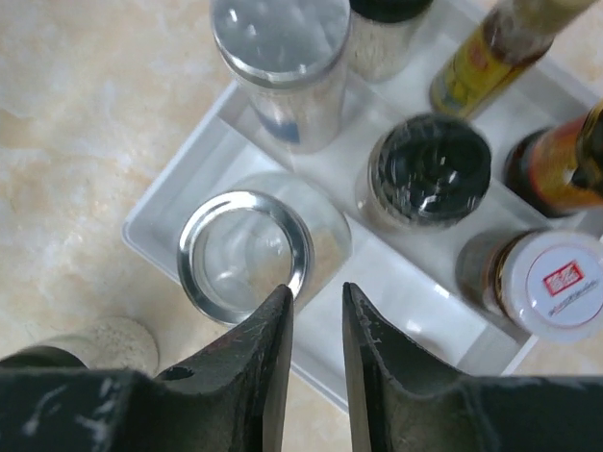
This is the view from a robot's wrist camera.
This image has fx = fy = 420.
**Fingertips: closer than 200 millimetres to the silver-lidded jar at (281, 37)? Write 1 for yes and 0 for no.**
1

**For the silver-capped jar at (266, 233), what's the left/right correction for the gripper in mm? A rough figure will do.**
27 millimetres left

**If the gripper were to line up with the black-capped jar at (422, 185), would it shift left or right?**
Right

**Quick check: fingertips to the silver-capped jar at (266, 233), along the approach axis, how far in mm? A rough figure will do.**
57 millimetres

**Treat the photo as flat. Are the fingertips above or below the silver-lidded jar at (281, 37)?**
Below

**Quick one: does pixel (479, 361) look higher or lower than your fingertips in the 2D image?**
Lower

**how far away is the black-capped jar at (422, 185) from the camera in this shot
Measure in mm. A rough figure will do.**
202 millimetres

